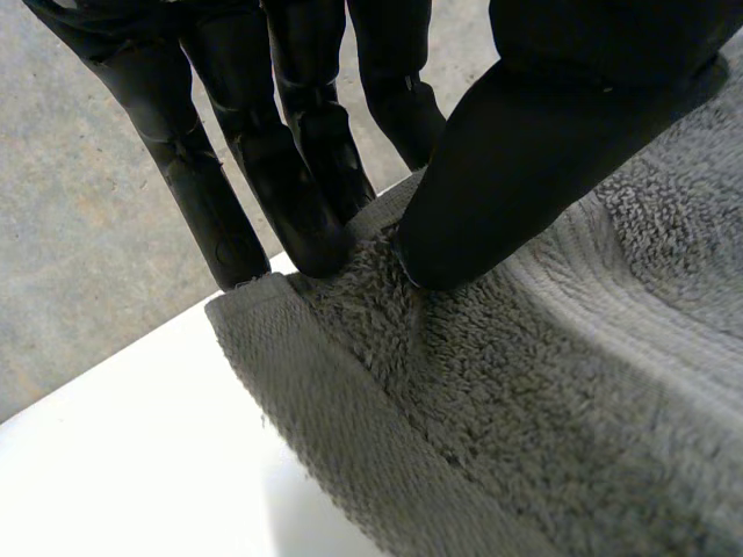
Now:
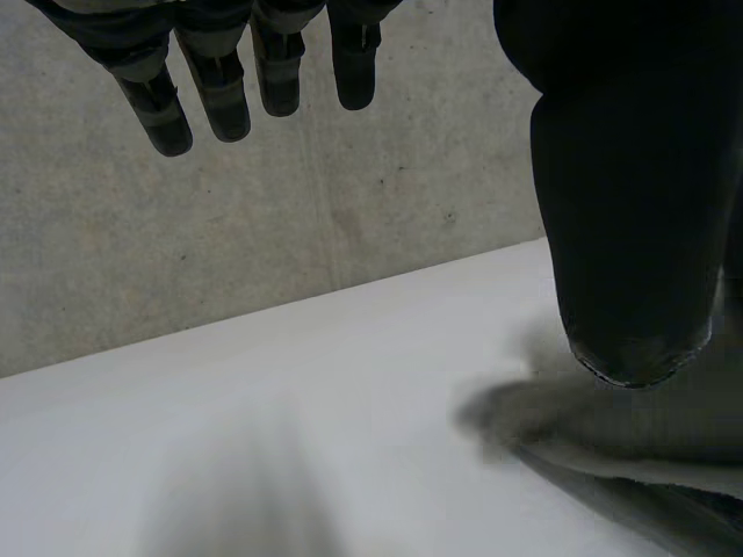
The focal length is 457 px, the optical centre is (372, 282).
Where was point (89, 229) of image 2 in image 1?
[89, 202]
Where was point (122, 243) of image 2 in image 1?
[130, 207]
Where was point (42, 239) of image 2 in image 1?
[43, 228]
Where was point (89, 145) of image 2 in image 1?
[52, 103]
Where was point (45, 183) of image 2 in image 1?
[21, 163]
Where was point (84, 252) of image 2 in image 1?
[93, 229]
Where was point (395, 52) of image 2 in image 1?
out of view
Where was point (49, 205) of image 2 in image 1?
[35, 188]
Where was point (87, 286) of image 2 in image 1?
[111, 265]
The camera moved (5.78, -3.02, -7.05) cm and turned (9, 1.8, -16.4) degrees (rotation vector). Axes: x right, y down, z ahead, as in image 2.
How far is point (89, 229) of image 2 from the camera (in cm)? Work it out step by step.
In image 1: (89, 202)
Lens distortion: small
Corrected for the turn = (89, 202) rotated by (-9, -1.8, 16.4) degrees = (101, 195)
Shift in y = 195 − 229 = -34 px
Pixels from centre = 195 − 282 = -87 px
Depth = (focal length × move down − pixels from centre × move ahead) ÷ shift = (457 × (-3.02) − (-87) × (-7.05)) ÷ (-34) = (-1380.14 − 613.35) ÷ (-34) = -1993.49 ÷ (-34) = 58.6 cm
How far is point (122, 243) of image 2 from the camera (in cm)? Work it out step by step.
In image 1: (130, 207)
Lens distortion: small
Corrected for the turn = (130, 207) rotated by (-9, -1.8, 16.4) degrees = (139, 211)
Shift in y = 211 − 243 = -32 px
Pixels from centre = 211 − 282 = -71 px
Depth = (focal length × move down − pixels from centre × move ahead) ÷ shift = (457 × (-3.02) − (-71) × (-7.05)) ÷ (-32) = (-1380.14 − 500.55) ÷ (-32) = -1880.69 ÷ (-32) = 58.8 cm
